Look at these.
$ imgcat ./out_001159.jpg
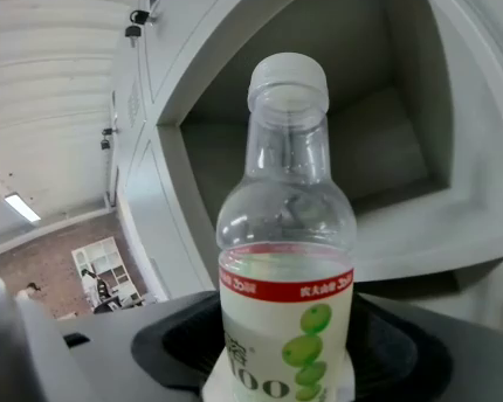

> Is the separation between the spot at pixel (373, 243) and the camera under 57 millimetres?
No
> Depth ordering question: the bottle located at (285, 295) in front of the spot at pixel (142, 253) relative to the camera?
Yes
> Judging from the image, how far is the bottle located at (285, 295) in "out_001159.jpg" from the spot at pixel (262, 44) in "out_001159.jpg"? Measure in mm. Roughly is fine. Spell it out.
One hundred eighty-one millimetres
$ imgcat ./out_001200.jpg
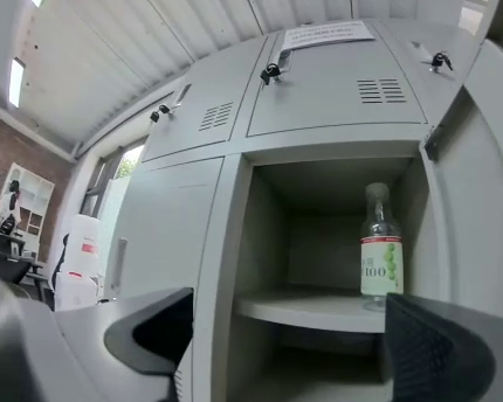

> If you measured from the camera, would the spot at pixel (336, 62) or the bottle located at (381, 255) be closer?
The bottle located at (381, 255)
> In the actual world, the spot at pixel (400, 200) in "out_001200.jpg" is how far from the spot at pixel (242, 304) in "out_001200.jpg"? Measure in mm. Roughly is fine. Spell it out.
Three hundred twenty-four millimetres
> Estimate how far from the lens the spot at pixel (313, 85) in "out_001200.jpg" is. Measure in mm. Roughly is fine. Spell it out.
Two hundred fifty-two millimetres
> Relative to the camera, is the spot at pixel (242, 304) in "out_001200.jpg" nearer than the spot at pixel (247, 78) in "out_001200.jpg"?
Yes
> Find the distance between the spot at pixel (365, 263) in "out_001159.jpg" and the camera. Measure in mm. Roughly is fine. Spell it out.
One hundred eighteen millimetres
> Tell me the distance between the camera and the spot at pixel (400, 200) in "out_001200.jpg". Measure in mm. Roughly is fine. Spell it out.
Two hundred fifty-four millimetres
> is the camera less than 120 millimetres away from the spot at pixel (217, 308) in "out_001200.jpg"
No
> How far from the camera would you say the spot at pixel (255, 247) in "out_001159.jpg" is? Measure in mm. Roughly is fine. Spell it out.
Sixty-three millimetres
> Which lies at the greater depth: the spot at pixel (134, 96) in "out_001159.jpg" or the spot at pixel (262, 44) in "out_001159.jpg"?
The spot at pixel (134, 96) in "out_001159.jpg"
